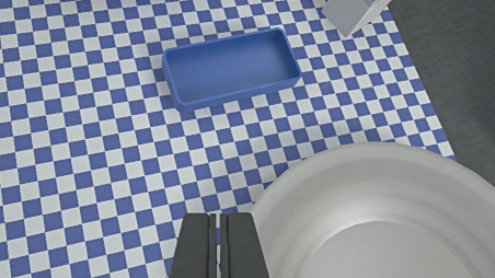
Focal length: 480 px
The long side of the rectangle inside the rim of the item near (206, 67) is 7.6 cm.
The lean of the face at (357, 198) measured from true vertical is 68 deg.
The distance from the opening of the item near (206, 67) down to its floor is 0.9 cm.
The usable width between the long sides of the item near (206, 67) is 3.4 cm.
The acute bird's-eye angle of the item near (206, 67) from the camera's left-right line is 20 deg.
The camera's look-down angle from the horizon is 65 deg.
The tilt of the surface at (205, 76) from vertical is 90 deg.
